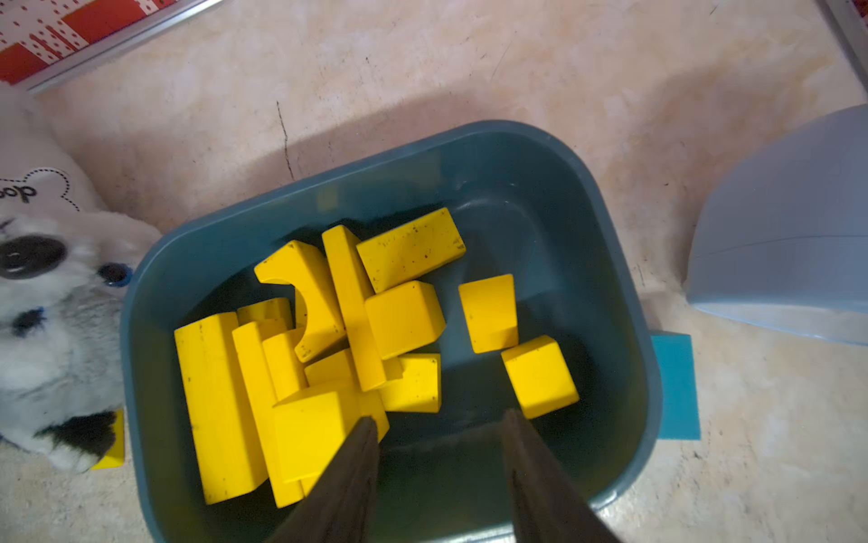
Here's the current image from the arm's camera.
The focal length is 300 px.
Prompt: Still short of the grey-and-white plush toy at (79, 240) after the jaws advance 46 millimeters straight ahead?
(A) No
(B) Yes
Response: B

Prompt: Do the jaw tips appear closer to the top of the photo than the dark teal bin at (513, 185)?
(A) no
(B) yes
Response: A

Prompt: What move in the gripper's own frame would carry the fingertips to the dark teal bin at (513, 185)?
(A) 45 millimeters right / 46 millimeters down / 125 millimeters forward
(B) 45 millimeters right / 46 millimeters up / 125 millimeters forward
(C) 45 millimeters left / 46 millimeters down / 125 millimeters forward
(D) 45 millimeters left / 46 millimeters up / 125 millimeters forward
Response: B

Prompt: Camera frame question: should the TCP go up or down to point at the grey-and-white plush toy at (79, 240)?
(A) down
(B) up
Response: B

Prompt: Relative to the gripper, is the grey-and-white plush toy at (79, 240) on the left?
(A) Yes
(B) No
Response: A

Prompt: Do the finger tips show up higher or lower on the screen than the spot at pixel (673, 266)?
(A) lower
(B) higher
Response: A

